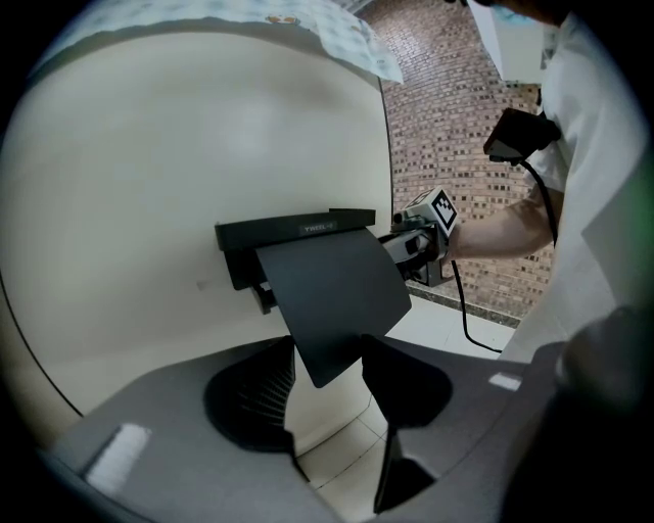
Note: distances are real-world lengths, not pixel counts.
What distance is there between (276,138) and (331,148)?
104 mm

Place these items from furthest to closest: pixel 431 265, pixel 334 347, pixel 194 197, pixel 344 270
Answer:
pixel 431 265 > pixel 194 197 > pixel 344 270 > pixel 334 347

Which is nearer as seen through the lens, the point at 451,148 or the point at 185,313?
the point at 185,313

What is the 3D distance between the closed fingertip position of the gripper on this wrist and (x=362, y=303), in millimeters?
28

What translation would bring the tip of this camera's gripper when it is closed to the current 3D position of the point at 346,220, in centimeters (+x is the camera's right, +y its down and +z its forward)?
(1.1, -8.8, 2.3)

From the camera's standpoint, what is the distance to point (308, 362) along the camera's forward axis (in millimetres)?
84

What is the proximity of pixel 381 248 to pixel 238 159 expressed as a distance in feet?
0.690

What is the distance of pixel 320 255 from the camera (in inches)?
4.53

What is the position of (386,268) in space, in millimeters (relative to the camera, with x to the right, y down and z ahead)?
(54, 8, 130)

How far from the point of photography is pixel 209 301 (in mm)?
180

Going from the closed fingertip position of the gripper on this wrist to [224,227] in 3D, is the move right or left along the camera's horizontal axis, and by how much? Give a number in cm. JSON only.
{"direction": "left", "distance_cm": 7.9}

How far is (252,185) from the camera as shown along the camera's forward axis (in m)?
0.187

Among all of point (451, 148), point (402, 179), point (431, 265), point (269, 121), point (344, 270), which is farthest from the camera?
point (402, 179)

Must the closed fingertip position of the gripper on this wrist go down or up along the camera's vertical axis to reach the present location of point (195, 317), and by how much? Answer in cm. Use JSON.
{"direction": "down", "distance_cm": 2.8}

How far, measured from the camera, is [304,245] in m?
0.115

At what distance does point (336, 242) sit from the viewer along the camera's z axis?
12.5 centimetres

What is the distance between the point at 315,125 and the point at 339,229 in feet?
0.744

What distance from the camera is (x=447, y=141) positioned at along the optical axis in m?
1.130

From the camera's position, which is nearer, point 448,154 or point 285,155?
point 285,155

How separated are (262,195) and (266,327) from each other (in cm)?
21.0

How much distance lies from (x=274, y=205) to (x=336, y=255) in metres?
0.144

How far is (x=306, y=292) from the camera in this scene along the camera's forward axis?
3.95 inches

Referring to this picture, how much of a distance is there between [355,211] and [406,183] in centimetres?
202.1

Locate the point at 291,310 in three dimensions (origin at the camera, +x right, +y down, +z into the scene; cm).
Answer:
(-2.1, 3.2, 9.4)

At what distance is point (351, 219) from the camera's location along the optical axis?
134 mm

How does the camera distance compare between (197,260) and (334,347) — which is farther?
(197,260)

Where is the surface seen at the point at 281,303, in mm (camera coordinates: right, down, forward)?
(-28, 29, 94)
